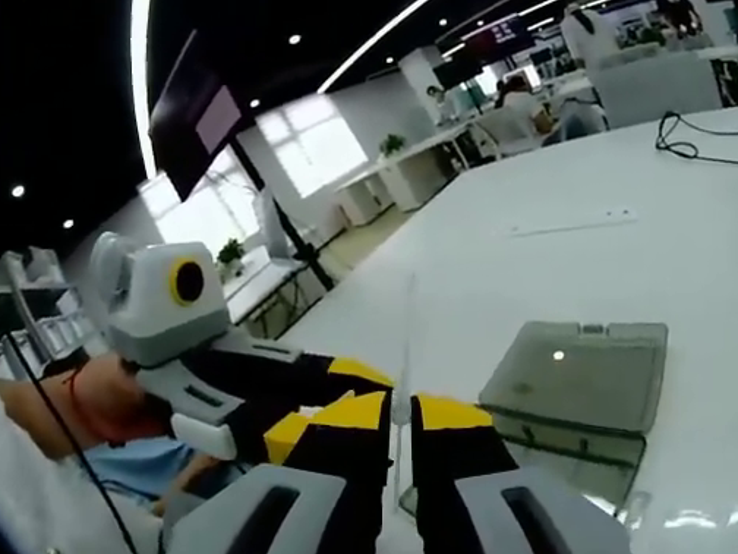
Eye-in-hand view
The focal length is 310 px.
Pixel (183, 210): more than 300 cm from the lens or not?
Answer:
Yep
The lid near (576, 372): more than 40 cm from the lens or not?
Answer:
Nope
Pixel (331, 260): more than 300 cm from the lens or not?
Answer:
Yep
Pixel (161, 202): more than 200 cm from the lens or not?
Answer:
Yep
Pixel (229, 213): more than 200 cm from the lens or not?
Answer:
Yep
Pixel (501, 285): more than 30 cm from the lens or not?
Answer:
Yep
